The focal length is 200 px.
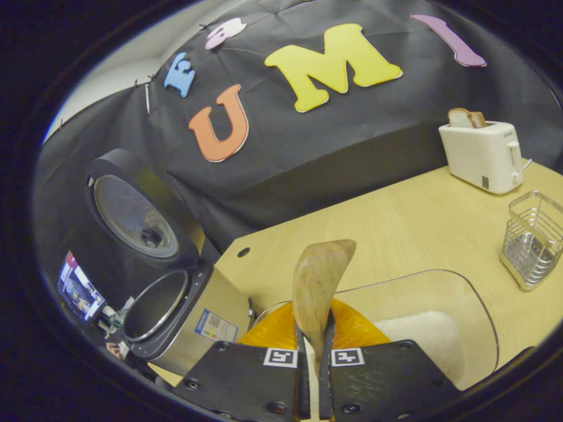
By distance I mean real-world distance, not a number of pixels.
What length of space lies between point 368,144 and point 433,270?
452 mm

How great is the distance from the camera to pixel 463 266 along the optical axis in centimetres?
18.0

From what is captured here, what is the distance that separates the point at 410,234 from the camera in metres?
0.32

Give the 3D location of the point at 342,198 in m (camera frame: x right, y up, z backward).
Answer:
(0.212, 0.052, -0.661)

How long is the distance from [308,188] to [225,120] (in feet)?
1.49

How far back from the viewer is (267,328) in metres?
0.09

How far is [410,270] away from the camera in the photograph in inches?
9.56

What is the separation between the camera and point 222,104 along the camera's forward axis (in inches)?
25.91

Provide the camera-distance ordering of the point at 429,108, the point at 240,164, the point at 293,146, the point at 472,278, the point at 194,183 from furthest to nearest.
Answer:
the point at 194,183
the point at 240,164
the point at 293,146
the point at 429,108
the point at 472,278

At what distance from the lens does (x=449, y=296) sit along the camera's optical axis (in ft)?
0.52

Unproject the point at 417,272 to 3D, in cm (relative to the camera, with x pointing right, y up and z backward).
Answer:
(20.4, -10.3, -23.1)

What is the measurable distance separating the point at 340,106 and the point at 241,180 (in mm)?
484

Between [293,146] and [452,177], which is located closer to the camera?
[452,177]

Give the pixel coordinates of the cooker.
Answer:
[192, 317]

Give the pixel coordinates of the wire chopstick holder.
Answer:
(535,239)

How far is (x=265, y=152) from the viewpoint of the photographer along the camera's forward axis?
26.93 inches

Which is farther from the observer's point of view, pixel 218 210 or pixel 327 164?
pixel 218 210

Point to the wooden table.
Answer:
[396, 228]

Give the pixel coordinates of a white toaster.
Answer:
(482, 154)

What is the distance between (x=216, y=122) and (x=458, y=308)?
0.93 metres

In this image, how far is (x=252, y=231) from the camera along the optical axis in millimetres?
910

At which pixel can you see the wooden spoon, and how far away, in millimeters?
(318, 276), 94 millimeters
